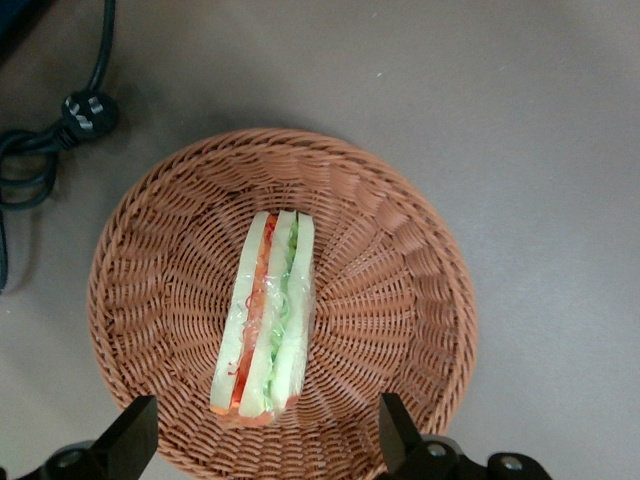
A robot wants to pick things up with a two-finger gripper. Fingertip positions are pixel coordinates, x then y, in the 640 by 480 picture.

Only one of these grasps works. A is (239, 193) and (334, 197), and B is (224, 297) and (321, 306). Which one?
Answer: B

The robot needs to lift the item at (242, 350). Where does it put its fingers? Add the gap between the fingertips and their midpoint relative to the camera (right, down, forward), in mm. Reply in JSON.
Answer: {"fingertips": [[218, 300], [326, 313]], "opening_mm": 76, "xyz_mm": [-35, 43, 268]}

